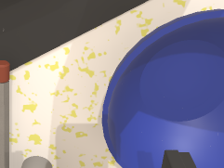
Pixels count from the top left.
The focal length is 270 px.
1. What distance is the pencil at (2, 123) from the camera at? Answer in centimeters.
Relative to the camera, the pencil at (2, 123) sits at a depth of 18.0 centimetres.
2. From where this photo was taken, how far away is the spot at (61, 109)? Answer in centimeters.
In this image, the depth of the spot at (61, 109) is roughly 19.1 centimetres.
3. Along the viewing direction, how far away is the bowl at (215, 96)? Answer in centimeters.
The bowl at (215, 96) lies at roughly 18.9 centimetres from the camera.
